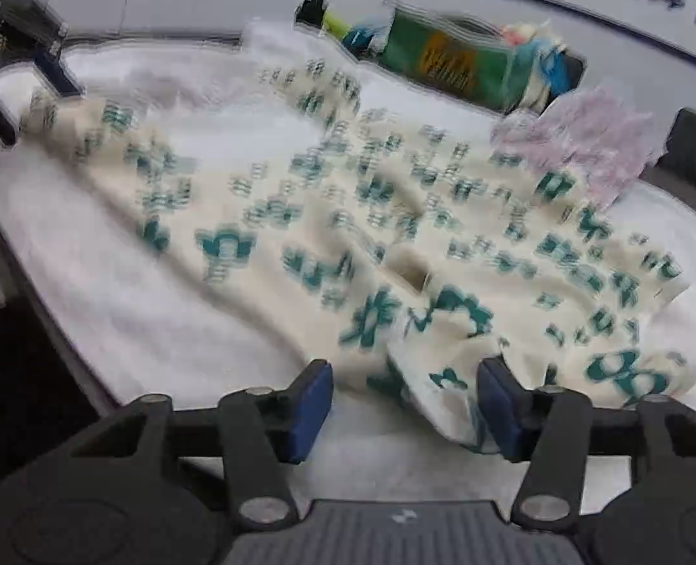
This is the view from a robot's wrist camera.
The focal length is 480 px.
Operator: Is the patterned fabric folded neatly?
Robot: No, it is spread out and rumpled.
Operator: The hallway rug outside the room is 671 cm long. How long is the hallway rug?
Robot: 671 cm
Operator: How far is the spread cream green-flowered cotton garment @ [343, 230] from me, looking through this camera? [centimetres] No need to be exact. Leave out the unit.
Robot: 22
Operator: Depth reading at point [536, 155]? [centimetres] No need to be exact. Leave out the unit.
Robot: 43
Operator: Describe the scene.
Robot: A cream cloth with a green flower print lies rumpled on a white surface, with a dark two-fingered gripper in the foreground. Behind it are a crumpled pale pink cloth and a green container with colourful items in and around it. The image is somewhat blurry.
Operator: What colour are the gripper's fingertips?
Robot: Dark blue
